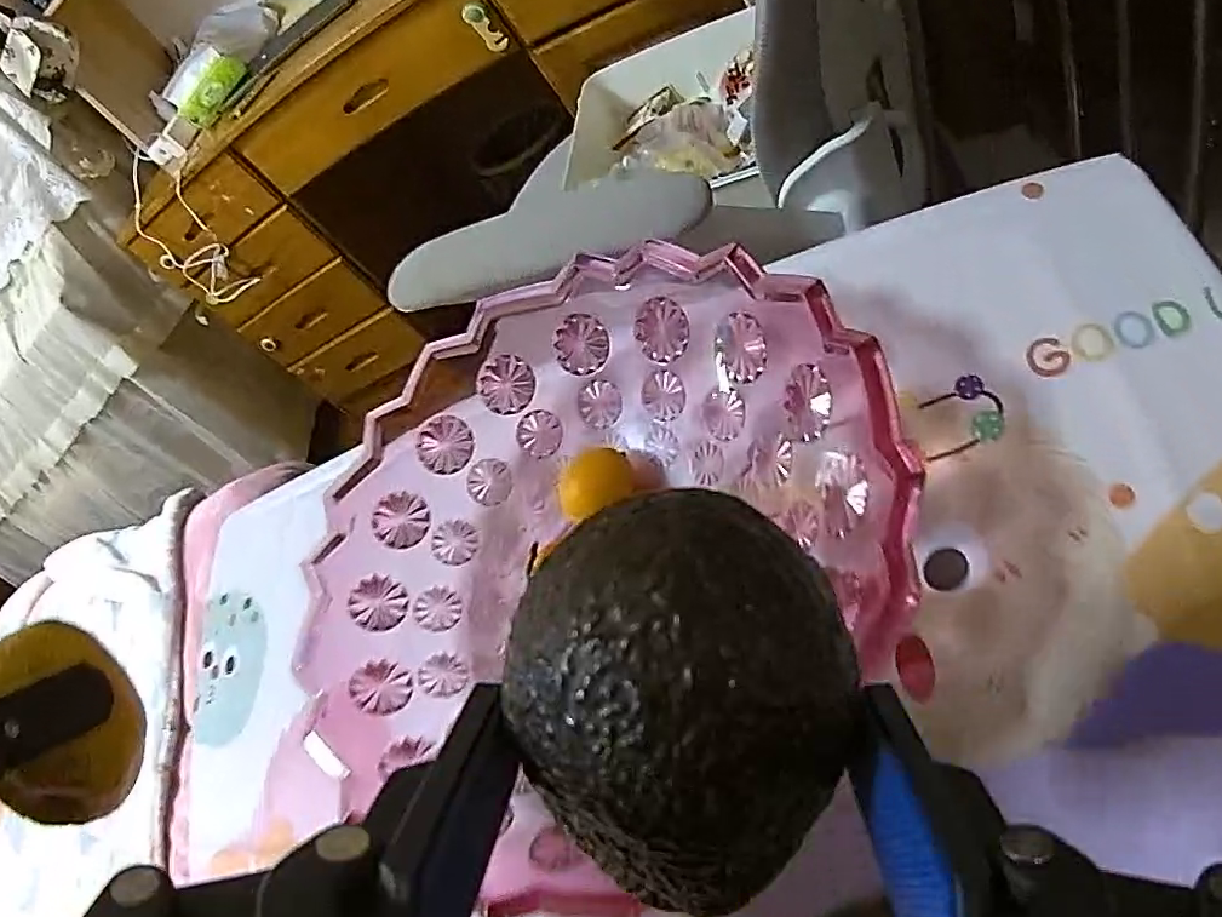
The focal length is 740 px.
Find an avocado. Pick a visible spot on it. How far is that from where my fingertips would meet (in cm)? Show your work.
Where the fingertips would meet: at (688, 709), depth ≈ 12.9 cm
Avocado: at (682, 675), depth ≈ 9.7 cm
Forward = object depth - fingertip depth = 9.7 - 12.9 = -3.2 cm
Right of the fingertips ≈ -0.1 cm
Down from the fingertips ≈ -1.4 cm
Straight-line distance = √(forward² + right² + down²) = √((-3.2)² + (-0.1)² + (-1.4)²) = 3.5 cm
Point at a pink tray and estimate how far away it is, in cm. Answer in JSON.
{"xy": [710, 368], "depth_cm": 31.1}
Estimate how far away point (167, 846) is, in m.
0.568
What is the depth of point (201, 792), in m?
0.391
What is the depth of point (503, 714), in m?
0.109
